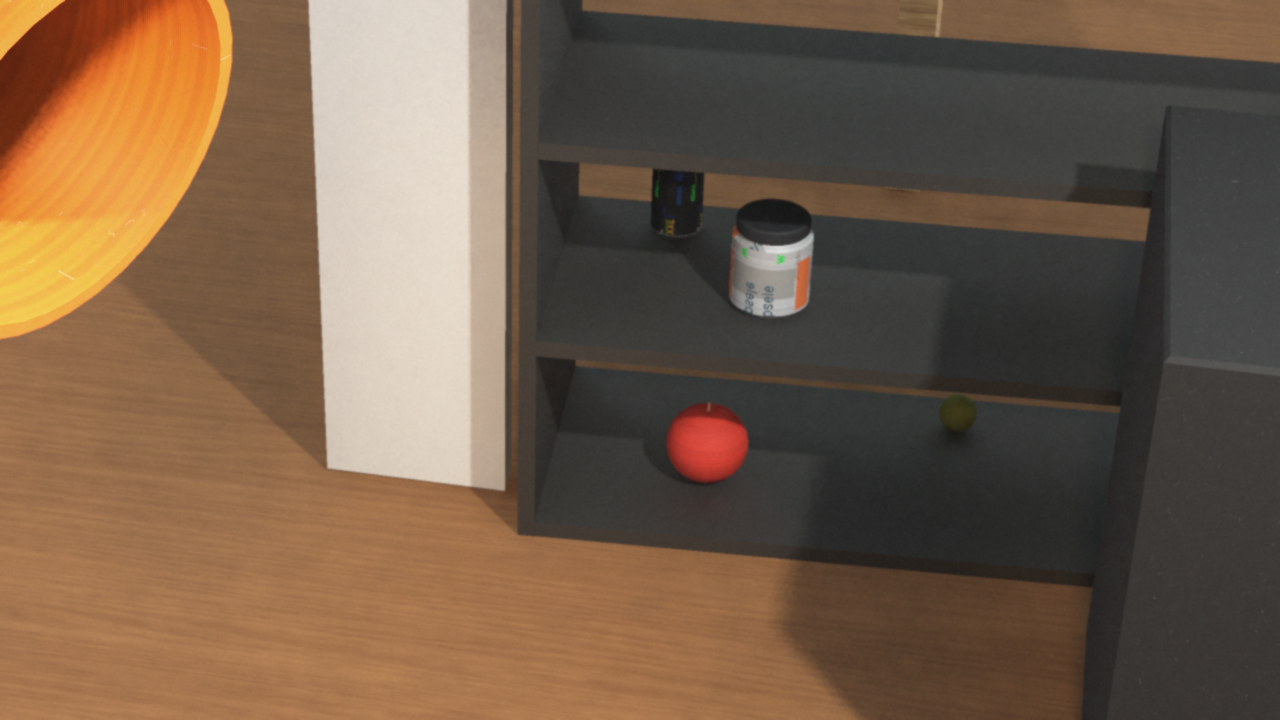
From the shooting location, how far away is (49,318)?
47.6 centimetres

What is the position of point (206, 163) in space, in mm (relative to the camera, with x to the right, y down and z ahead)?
(-545, -247, 3235)

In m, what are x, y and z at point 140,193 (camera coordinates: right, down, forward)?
(-0.095, -0.032, 0.490)

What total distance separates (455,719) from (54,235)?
6.144 feet

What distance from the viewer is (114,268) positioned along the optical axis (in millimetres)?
485

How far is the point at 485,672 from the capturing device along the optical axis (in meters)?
2.385

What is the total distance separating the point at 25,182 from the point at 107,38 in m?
0.032

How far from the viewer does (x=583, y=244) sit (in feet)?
8.586

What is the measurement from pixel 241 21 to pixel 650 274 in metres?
1.243

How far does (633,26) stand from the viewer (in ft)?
8.423

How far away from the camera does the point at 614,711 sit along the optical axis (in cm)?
234.2

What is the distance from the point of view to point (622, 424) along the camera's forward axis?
8.925 feet

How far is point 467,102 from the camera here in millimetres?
2409

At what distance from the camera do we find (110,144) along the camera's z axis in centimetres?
49.2

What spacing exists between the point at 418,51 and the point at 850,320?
0.493 metres

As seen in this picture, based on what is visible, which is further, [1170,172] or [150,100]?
[1170,172]

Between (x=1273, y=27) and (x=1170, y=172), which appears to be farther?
(x=1273, y=27)

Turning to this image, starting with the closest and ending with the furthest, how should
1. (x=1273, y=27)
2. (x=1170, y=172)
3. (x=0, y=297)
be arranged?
(x=0, y=297) → (x=1170, y=172) → (x=1273, y=27)

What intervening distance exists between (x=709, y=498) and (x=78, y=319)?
0.785 metres

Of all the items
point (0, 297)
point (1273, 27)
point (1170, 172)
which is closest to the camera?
point (0, 297)

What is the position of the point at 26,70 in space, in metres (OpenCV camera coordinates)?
(-0.118, -0.056, 0.497)
